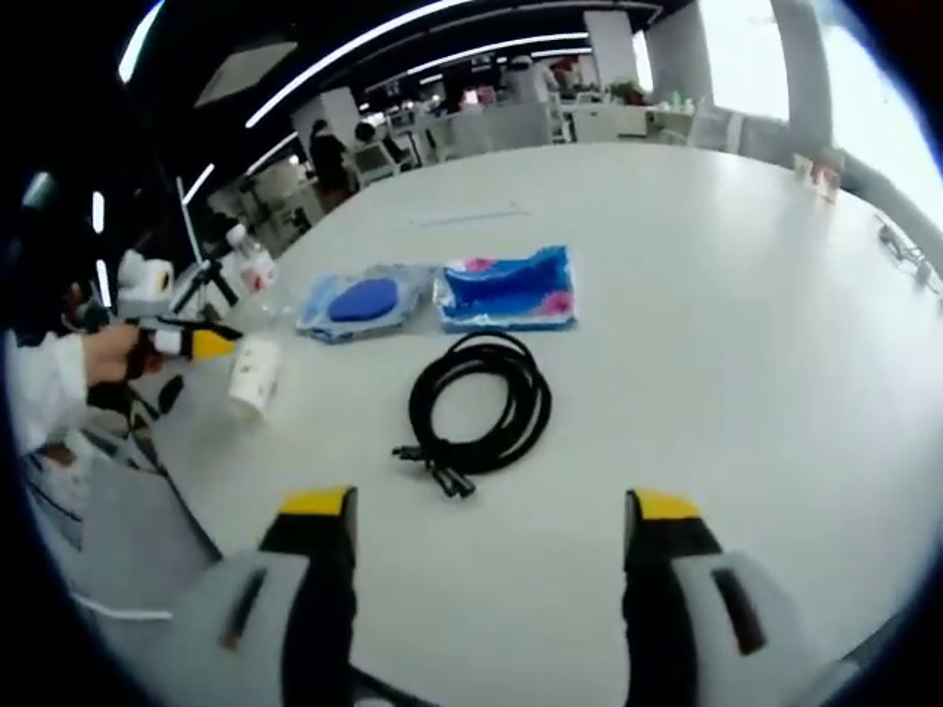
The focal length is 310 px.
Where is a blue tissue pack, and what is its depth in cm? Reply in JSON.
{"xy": [479, 293], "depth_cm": 30.3}
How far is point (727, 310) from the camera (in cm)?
22.4
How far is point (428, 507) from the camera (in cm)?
18.5
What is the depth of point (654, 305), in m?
0.253
